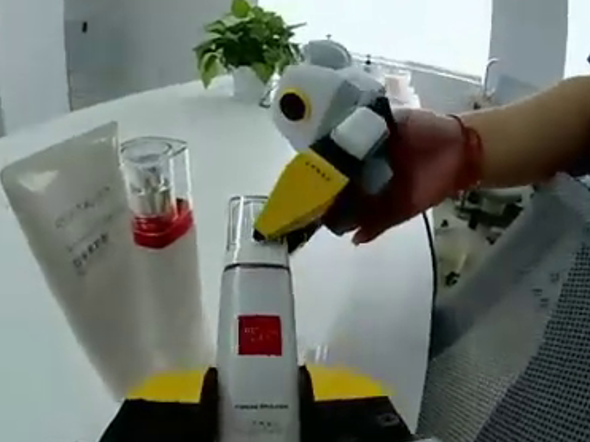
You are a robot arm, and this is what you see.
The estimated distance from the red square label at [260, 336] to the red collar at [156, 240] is 3.3 in.
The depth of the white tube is 4.8 in.
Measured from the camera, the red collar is 6.7 in away.
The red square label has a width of 0.6 in.
